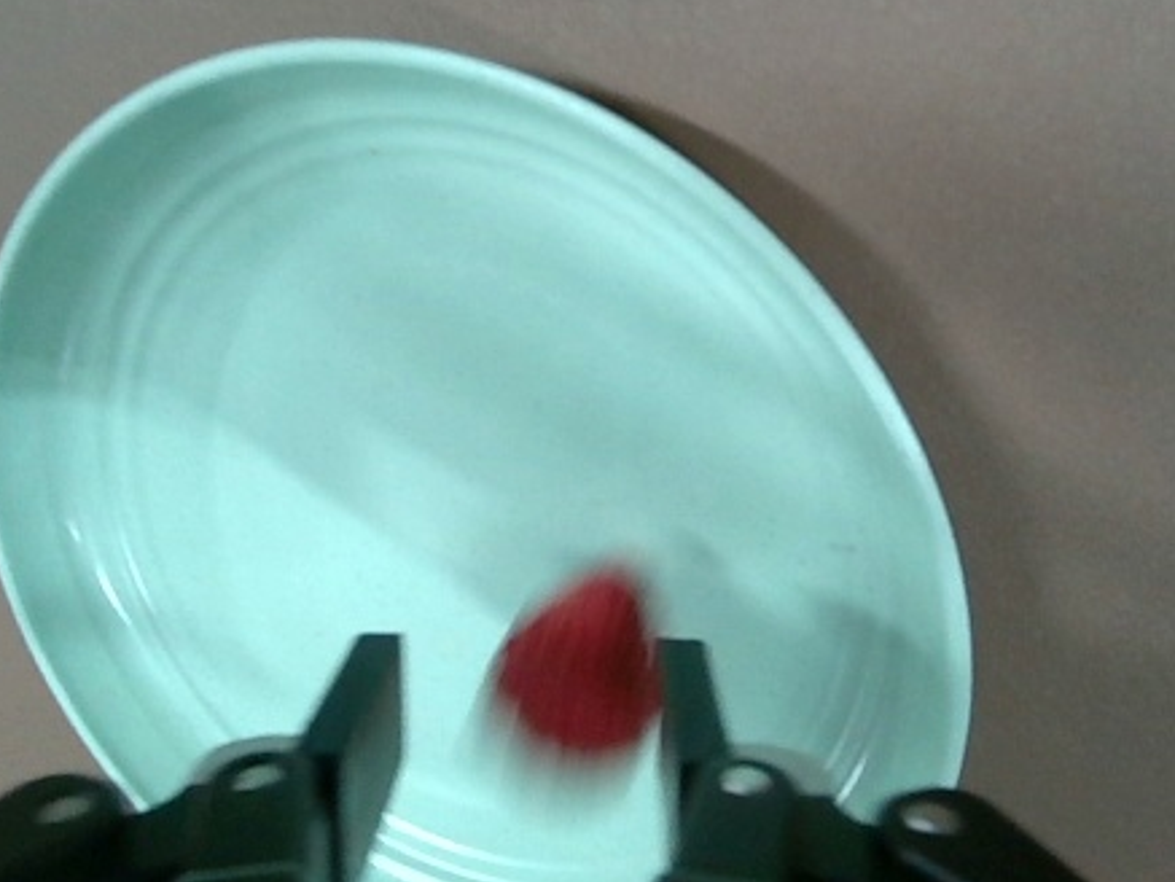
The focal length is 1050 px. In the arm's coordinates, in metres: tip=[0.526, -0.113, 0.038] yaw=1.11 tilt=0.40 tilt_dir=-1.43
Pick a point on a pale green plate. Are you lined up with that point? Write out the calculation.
Pale green plate: pixel (393, 356)
Where the gripper would land: (566, 668)
Offset right in the image ≈ -0.042 m
Offset up in the image ≈ 0.045 m
Image right, in the arm's axes = (cos(yaw), sin(yaw)) = (cos(1.11), sin(1.11)) = (0.445, 0.896)
Image up, in the arm's axes = (-sin(yaw), cos(yaw)) = (-0.896, 0.445)
Move = offset right * image right + offset up * image up = -0.042 * (0.445, 0.896) + 0.045 * (-0.896, 0.445) = (-0.059, -0.018) m
Goal = tip + move = (0.526, -0.113) + (-0.059, -0.018) = (0.467, -0.131) m
Distance to move = sqrt((-0.059)^2 + (-0.018)^2) = 0.062 m
Lined up (within 0.02 m)? 0.062 >= 0.02, so no
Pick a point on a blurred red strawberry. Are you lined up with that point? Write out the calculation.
Blurred red strawberry: pixel (576, 662)
Where the gripper would land: (566, 668)
Offset right in the image ≈ 0.001 m
Offset up in the image ≈ 0.000 m
Image right, in the arm's axes = (cos(yaw), sin(yaw)) = (cos(1.11), sin(1.11)) = (0.445, 0.896)
Image up, in the arm's axes = (-sin(yaw), cos(yaw)) = (-0.896, 0.445)
Move = offset right * image right + offset up * image up = 0.001 * (0.445, 0.896) + 0.000 * (-0.896, 0.445) = (0.000, 0.001) m
Goal = tip + move = (0.526, -0.113) + (0.000, 0.001) = (0.526, -0.112) m
Distance to move = sqrt(0.000^2 + 0.001^2) = 0.001 m
Lined up (within 0.02 m)? 0.001 < 0.02, so yes
